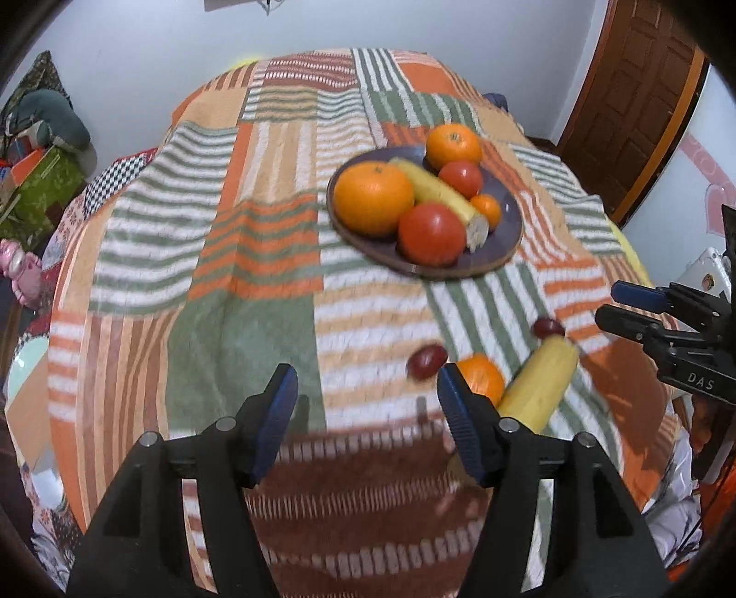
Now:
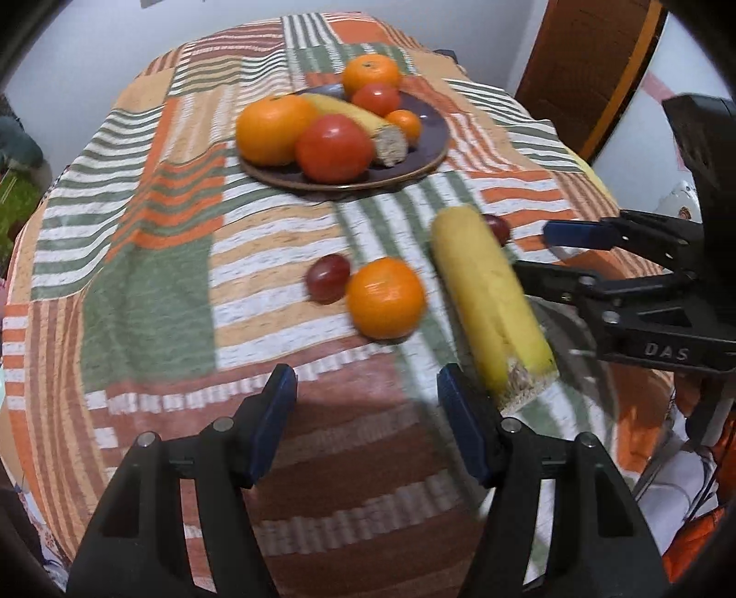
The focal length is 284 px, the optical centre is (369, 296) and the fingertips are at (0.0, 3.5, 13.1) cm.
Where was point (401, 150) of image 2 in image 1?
[483, 236]
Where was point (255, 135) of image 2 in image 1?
[357, 204]
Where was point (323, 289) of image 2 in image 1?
[425, 373]
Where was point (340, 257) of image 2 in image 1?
[440, 347]
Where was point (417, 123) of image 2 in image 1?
[497, 211]
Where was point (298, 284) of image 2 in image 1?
[401, 363]
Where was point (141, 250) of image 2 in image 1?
[235, 298]
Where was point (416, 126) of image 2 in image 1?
[497, 213]
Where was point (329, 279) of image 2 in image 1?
[431, 366]
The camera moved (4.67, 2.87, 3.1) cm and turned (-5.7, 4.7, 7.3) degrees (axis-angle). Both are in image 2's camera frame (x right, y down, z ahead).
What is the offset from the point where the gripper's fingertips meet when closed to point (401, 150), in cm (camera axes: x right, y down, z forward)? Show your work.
Same point in image 1: (483, 236)
Lens distortion: too large to triangulate
Depth by eye ≈ 19.8 cm
Right of the camera ≈ 2.5 cm
Down from the camera ≈ -11.3 cm
From the fingertips = (right, down, depth) - fingertips = (2.5, -11.3, 19.8) - (0.0, 3.5, 13.1) = (2.5, -14.8, 6.7) cm
Would the fingertips close on that exact spot? no
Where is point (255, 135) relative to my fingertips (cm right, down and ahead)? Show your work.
Same point in image 1: (357, 204)
Lens distortion: too large to triangulate
Depth by eye ≈ 16.2 cm
Right of the camera ≈ -7.9 cm
Down from the camera ≈ -11.1 cm
From the fingertips = (right, down, depth) - fingertips = (-7.9, -11.1, 16.2) - (0.0, 3.5, 13.1) = (-7.9, -14.6, 3.1) cm
Would the fingertips close on that exact spot? no
